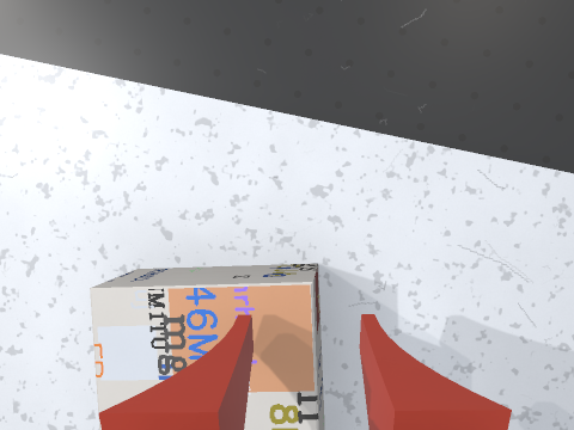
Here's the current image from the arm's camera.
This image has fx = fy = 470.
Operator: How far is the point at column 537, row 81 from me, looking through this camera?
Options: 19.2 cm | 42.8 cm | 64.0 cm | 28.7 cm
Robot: 19.2 cm
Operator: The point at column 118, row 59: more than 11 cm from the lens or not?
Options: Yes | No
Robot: Yes
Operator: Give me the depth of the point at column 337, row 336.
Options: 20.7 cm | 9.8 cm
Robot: 20.7 cm
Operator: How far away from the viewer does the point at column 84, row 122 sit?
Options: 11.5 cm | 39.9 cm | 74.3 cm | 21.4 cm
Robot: 21.4 cm
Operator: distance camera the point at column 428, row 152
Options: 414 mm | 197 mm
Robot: 197 mm
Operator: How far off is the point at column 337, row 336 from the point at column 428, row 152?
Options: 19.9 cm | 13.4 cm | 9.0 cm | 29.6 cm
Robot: 9.0 cm
